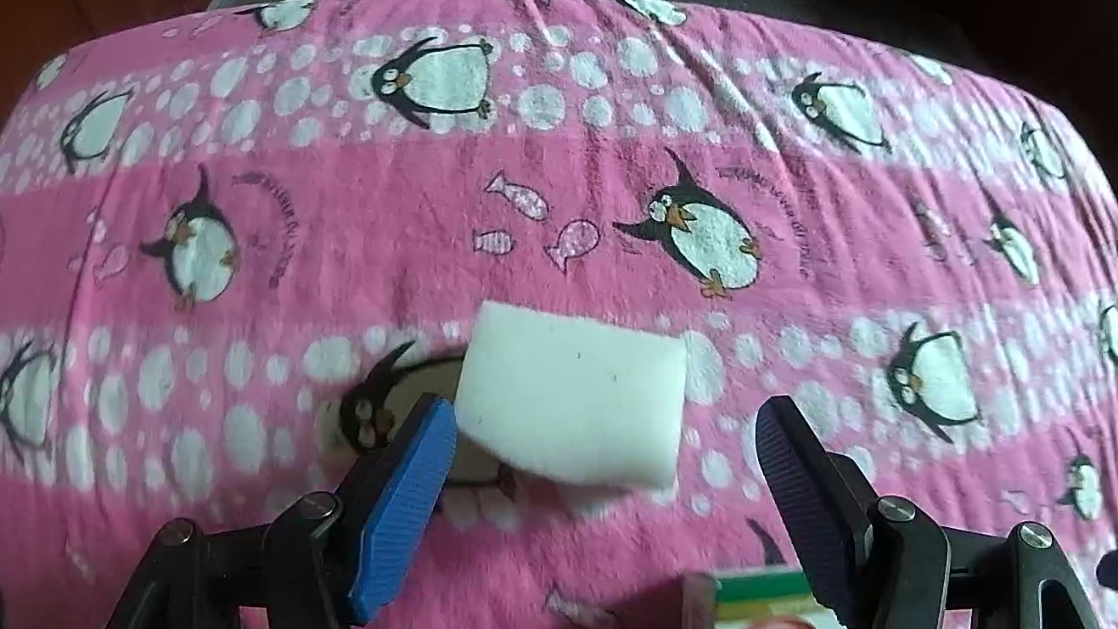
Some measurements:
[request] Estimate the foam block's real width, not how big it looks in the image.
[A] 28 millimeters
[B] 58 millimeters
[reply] B
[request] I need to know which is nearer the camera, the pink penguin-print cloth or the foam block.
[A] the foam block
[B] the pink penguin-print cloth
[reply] A
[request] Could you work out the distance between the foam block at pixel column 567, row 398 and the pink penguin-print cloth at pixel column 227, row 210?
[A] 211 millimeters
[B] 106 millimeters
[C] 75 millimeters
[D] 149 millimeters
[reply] D
